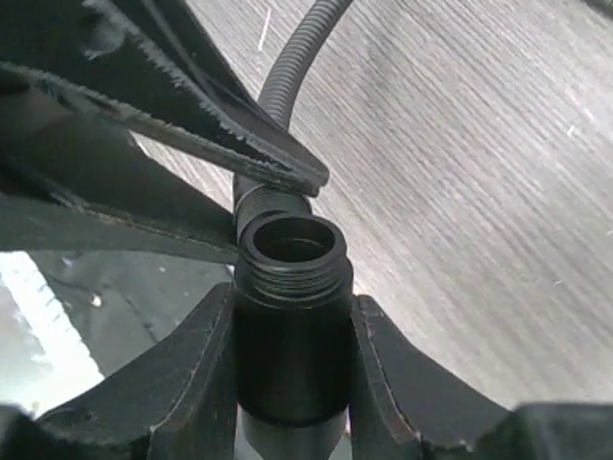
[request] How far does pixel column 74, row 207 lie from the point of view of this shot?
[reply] Around 131 mm.
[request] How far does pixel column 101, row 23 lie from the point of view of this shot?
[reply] Around 109 mm.
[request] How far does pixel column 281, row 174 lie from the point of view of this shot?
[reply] Around 156 mm.
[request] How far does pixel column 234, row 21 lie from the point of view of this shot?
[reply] Around 350 mm.
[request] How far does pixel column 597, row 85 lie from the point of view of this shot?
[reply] Around 280 mm.
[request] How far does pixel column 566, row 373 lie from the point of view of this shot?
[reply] Around 276 mm.
